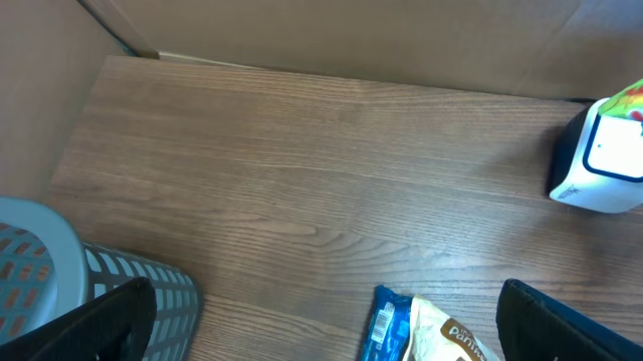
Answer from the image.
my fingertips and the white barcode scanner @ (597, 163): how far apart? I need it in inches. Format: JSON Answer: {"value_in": 17.6}
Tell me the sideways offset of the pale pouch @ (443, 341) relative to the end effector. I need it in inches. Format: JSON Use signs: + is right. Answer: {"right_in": 5.7}
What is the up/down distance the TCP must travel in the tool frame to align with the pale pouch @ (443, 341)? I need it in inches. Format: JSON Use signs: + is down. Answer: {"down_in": 10.5}
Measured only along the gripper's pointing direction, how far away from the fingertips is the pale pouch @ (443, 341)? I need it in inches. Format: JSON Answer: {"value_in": 7.6}
